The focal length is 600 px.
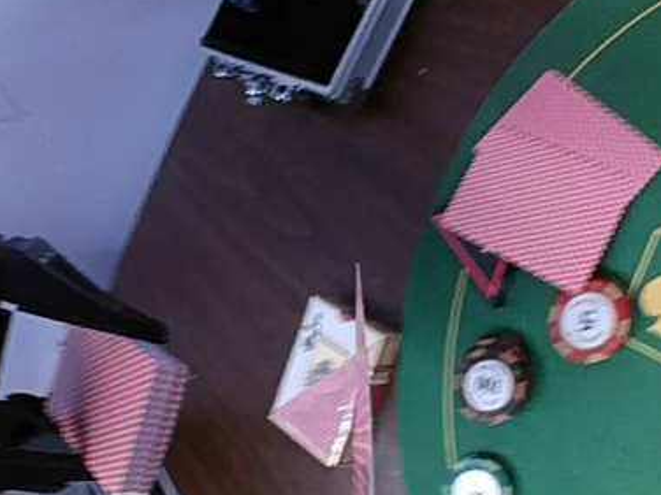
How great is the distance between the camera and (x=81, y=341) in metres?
0.27

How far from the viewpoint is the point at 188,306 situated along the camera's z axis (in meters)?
0.55

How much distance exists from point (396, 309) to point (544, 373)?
108 mm

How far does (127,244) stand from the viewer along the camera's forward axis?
0.67 meters

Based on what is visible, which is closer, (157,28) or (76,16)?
(76,16)

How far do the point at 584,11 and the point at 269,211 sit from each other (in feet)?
0.93

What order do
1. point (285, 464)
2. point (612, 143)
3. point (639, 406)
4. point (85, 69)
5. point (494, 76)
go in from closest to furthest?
point (639, 406), point (612, 143), point (494, 76), point (285, 464), point (85, 69)

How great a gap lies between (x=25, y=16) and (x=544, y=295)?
20.50 inches

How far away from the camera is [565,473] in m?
0.26

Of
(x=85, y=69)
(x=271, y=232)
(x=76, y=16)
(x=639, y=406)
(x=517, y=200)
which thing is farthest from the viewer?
(x=85, y=69)

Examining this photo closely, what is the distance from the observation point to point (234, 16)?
500mm

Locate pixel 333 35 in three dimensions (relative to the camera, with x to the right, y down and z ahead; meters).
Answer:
(0.001, -0.150, 0.405)

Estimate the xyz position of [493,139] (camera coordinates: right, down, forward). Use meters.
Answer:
(0.088, -0.058, 0.311)

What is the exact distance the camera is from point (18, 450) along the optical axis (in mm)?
226

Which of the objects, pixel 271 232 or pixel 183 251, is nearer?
pixel 271 232

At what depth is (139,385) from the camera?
227 millimetres

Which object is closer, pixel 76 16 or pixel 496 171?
pixel 496 171

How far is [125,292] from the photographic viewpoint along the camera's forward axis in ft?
2.17

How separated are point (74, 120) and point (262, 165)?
241 mm

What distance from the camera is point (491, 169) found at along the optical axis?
0.31 m

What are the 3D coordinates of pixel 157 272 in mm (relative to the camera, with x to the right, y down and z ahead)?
(-181, 27, 606)

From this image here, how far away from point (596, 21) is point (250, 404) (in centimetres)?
36.6

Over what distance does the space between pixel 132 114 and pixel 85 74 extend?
0.07m
